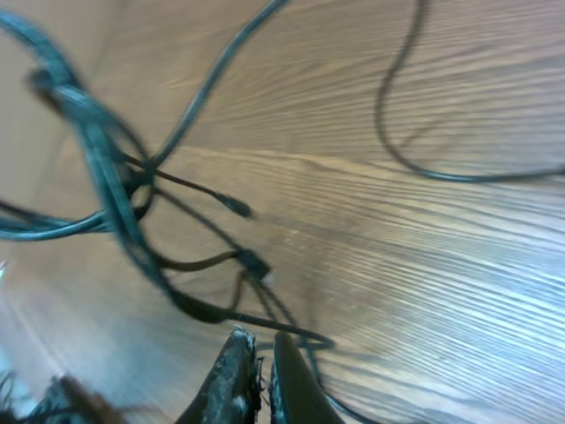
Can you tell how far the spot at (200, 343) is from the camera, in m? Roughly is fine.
The spot at (200, 343) sits about 0.41 m away.
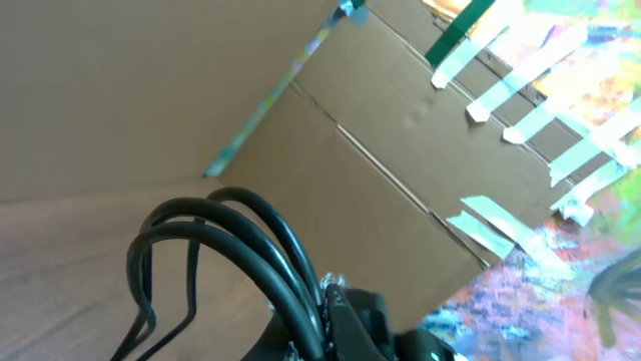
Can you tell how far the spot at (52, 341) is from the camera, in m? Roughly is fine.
The spot at (52, 341) sits about 0.49 m away.
